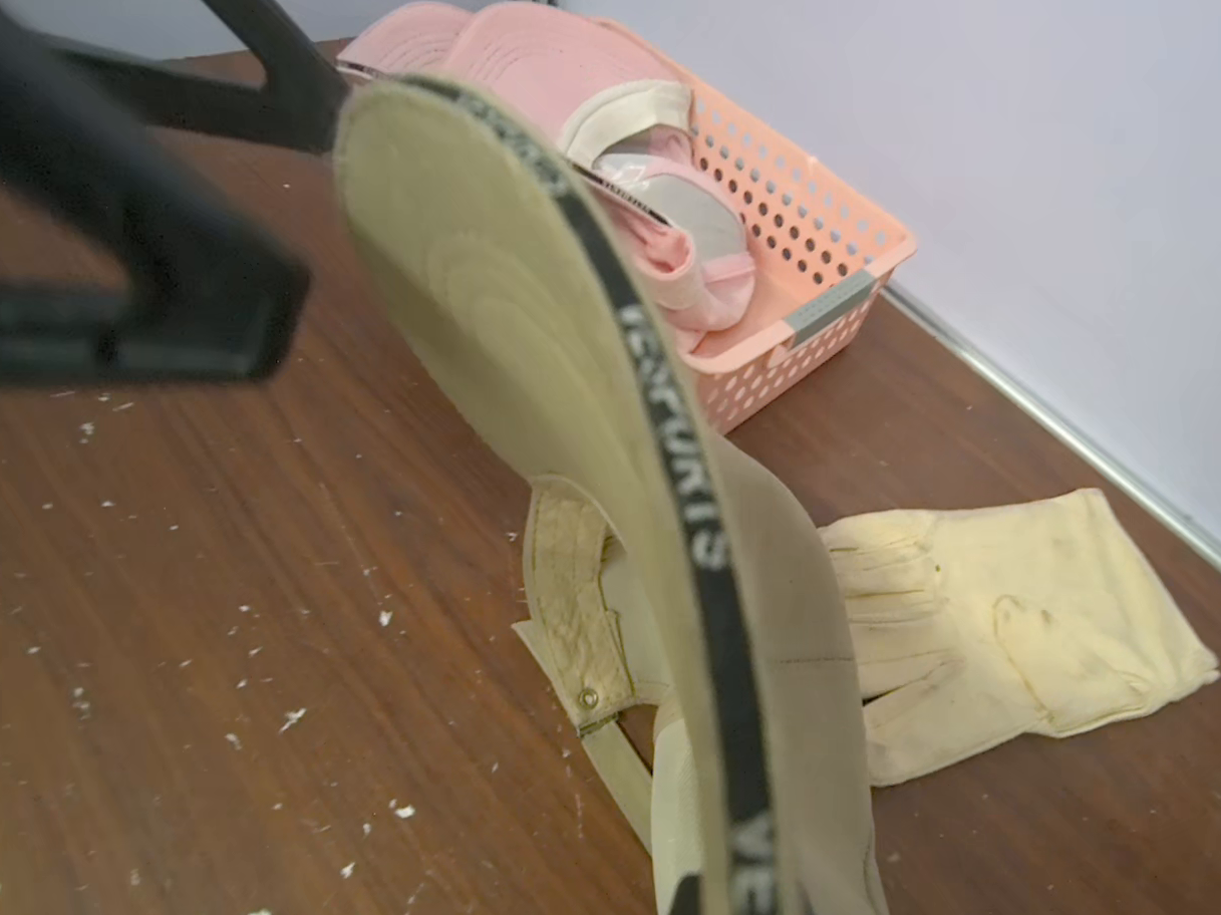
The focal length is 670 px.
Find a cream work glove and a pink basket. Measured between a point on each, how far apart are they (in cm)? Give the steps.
Cream work glove: at (1020, 628), depth ≈ 38.5 cm
Pink basket: at (827, 243), depth ≈ 46.4 cm
Gap in the image plane ≈ 25.4 cm
Depth gap = 46.4 − 38.5 = 7.9 cm
Total distance = √(gap in the image plane² + depth gap²) = √(25.4² + 7.9²) = 26.6 cm
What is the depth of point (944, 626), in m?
0.37
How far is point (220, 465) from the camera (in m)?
0.34
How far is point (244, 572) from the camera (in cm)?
30.7
